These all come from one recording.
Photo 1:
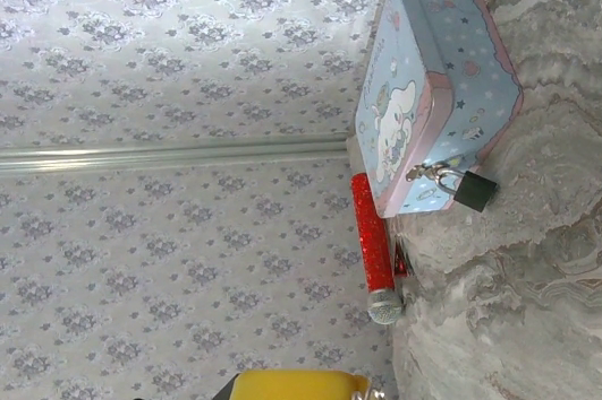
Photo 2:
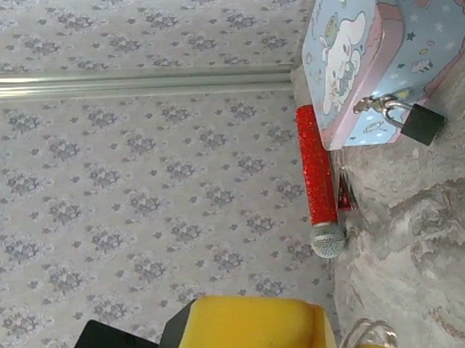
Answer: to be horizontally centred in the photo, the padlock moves left.
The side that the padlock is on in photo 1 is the right.
